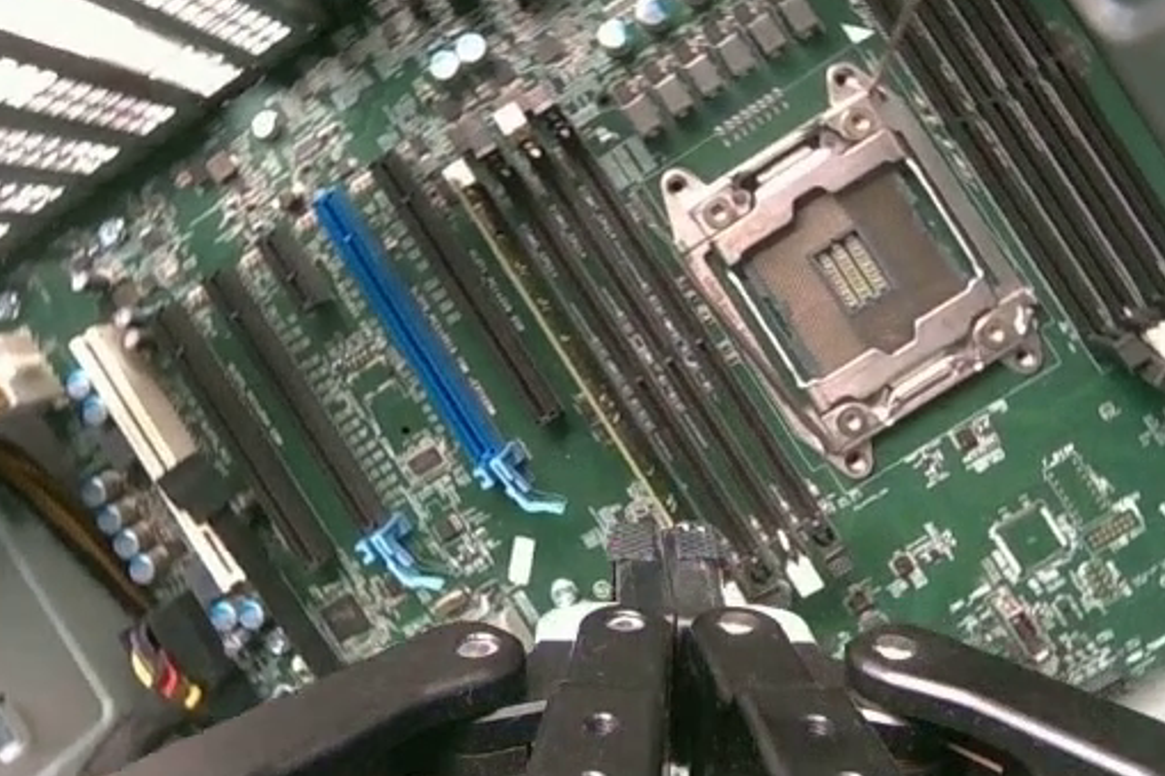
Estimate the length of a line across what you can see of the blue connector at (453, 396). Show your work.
Physical span: about 10.9 cm
Endpoints: (315, 201), (535, 511)
Apparent span = sqrt((535 - 315)^2 + (511 - 201)^2) = 380 px
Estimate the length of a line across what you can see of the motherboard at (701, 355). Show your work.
Physical span: about 30.9 cm
Endpoints: (234, 655), (1119, 88)
Apparent span = sqrt((1119 - 234)^2 + (655 - 88)^2) = 1051 px
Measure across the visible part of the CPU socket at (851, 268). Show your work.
Physical span: about 8.5 cm
Endpoints: (772, 145), (934, 397)
Apparent span = sqrt((934 - 772)^2 + (397 - 145)^2) = 300 px
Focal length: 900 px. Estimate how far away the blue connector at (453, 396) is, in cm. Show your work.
Depth = focal length * physical span / apparent span = 900 * 10.9 / 380 = 25.8 cm
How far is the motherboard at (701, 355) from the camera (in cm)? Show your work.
Depth = focal length * physical span / apparent span = 900 * 30.9 / 1051 = 26.5 cm
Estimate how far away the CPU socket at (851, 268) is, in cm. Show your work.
Depth = focal length * physical span / apparent span = 900 * 8.5 / 300 = 25.5 cm
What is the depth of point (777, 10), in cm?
25.8
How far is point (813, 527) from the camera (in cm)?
25.2
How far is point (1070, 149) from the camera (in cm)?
25.2
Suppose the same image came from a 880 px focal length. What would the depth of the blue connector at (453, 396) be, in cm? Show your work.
Depth = focal length * physical span / apparent span = 880 * 10.9 / 380 = 25.2 cm
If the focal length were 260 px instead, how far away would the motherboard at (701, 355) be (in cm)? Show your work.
Depth = focal length * physical span / apparent span = 260 * 30.9 / 1051 = 7.6 cm
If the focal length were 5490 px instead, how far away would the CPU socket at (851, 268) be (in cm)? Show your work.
Depth = focal length * physical span / apparent span = 5490 * 8.5 / 300 = 155.6 cm
